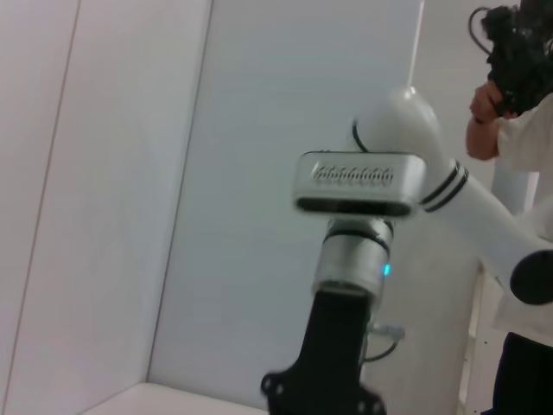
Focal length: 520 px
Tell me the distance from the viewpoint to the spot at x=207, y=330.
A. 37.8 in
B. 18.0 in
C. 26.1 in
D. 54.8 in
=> A
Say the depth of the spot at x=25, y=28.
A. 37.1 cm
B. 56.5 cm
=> B
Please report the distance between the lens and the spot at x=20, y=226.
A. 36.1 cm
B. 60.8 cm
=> B
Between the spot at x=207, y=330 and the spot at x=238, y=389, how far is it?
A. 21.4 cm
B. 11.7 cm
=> B
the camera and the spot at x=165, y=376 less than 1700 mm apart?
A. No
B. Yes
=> B
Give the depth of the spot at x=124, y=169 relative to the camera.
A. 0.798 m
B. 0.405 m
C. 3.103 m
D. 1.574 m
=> A
